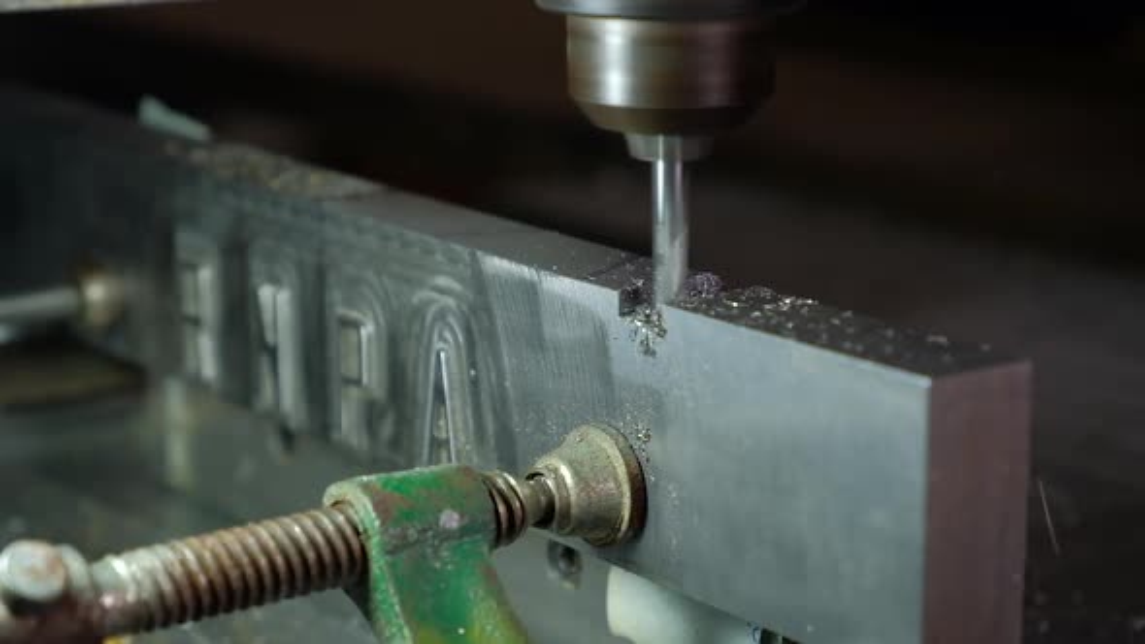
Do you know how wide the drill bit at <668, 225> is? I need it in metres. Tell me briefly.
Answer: The drill bit at <668, 225>: about 0.008 meters.
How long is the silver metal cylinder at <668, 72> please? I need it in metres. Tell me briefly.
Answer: Best guess, 0.047 meters.
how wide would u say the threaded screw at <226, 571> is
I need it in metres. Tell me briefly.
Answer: Around 0.018 meters, I'd say.
